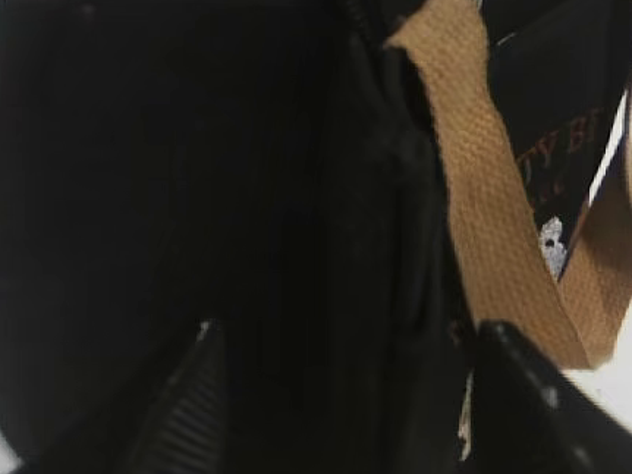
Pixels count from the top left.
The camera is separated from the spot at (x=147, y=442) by 0.083 meters.
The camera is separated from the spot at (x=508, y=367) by 0.101 meters.
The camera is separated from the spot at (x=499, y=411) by 0.103 meters.
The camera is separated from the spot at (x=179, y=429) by 0.094 meters.
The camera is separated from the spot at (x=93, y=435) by 0.085 meters.
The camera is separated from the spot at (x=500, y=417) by 0.103 meters.
